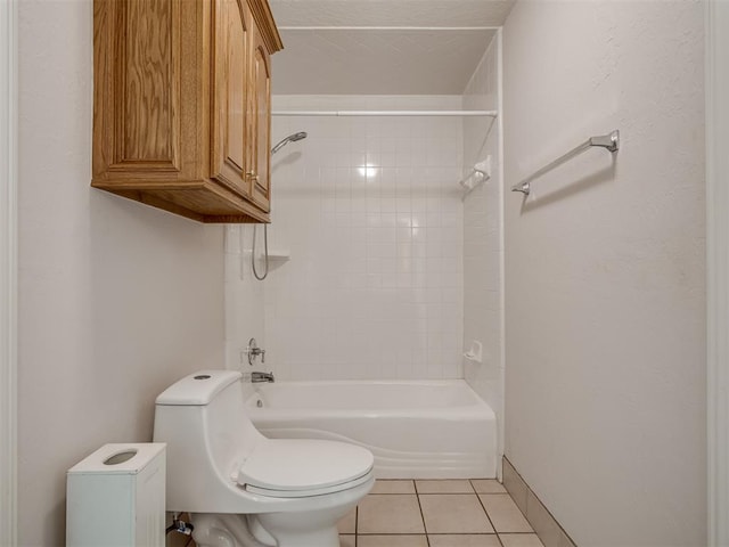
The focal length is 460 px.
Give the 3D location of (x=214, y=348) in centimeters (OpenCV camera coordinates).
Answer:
(-72, 36, 222)

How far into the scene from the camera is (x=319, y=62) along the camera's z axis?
2766mm

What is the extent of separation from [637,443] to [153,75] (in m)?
1.60

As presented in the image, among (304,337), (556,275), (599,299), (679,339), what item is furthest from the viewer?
(304,337)

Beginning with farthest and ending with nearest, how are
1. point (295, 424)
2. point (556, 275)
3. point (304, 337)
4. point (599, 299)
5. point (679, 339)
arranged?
point (304, 337)
point (295, 424)
point (556, 275)
point (599, 299)
point (679, 339)

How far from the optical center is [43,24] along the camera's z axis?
1.04 m

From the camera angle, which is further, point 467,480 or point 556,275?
point 467,480

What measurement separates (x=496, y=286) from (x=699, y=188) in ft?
4.87

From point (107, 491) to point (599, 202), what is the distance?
1.52 m

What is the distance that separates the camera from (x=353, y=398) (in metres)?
3.15

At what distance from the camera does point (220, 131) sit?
1.27 metres

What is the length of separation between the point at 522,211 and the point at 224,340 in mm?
1596

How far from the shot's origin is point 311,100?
328 cm

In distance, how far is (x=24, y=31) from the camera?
0.99m

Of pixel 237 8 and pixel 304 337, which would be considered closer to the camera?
pixel 237 8

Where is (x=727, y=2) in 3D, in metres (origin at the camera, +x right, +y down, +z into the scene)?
(0.70, -0.52, 0.89)

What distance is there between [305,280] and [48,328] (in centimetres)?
222

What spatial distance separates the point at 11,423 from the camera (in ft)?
3.03

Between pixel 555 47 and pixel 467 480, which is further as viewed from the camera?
pixel 467 480

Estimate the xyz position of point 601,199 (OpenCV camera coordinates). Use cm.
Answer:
(72, -22, 139)

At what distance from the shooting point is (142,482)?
3.56ft

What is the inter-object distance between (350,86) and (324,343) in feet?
5.84

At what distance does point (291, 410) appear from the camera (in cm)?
248
